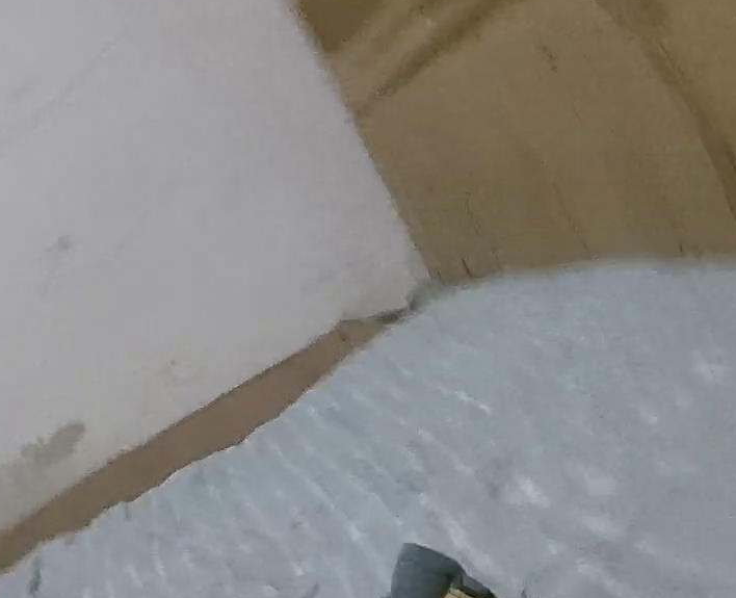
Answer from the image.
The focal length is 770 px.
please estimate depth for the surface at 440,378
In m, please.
0.54 meters
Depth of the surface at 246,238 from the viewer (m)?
1.51 meters
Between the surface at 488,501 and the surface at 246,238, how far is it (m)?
1.24 meters
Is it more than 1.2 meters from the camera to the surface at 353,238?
Yes
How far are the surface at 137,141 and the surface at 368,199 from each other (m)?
0.47 meters
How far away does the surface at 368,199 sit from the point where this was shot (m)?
1.56 meters
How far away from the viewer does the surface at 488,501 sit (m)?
0.33 meters
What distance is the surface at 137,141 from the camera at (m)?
1.46 meters
